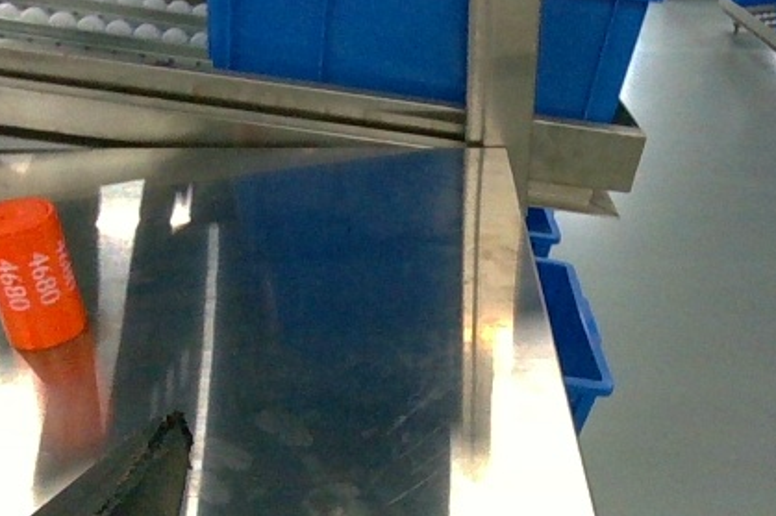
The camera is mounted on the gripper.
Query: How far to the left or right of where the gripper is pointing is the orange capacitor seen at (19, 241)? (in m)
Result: Left 0.241 metres
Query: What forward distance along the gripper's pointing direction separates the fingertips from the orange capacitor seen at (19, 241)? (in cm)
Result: 29.1 centimetres
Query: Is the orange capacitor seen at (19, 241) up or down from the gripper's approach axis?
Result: Down
